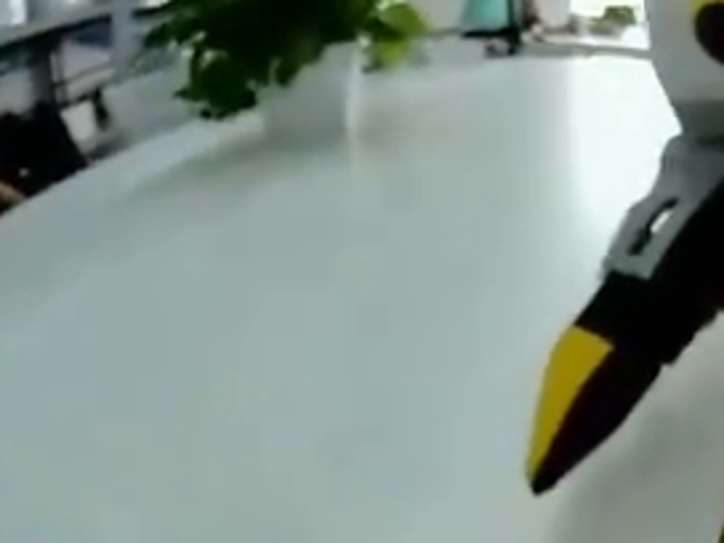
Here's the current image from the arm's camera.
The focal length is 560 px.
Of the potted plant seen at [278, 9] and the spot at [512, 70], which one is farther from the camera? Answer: the spot at [512, 70]
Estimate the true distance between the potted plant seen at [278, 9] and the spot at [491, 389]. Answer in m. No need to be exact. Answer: 0.57m
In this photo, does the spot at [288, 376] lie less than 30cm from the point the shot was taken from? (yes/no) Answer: yes
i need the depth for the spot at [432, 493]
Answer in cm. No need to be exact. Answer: 18cm
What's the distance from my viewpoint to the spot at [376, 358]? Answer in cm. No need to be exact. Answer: 26cm
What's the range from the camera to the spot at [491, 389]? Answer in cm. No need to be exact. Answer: 22cm
